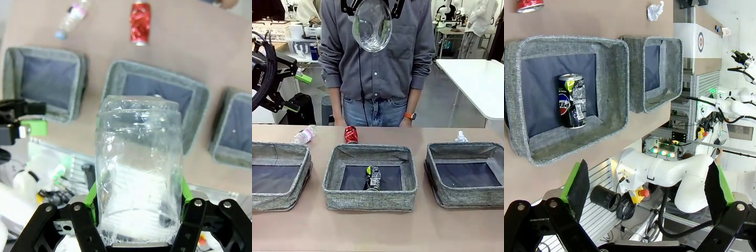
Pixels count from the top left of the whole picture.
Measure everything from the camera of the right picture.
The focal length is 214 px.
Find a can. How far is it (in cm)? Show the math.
Pixel: (571, 100)
Opposite edges: (571, 74), (573, 128)
Size in pixels = √((573 - 571)² + (128 - 74)²) = 54 px
True size ≈ 11.4 cm
Distance from the camera = focal length × true size / size in pixels = 214 × 11.4 / 54 = 45.2 cm
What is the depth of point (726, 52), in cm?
291.7
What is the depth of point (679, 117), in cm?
191.6
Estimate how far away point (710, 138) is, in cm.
221.1
